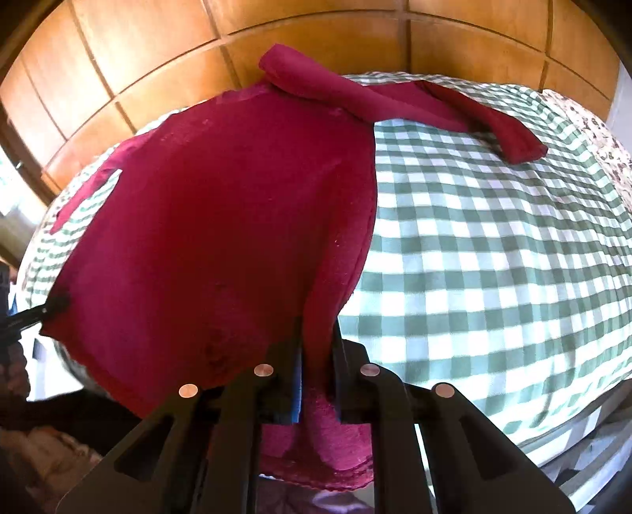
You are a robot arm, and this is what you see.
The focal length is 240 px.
- the checked bedcover at (494, 245) camera distance: 15.2 centimeters
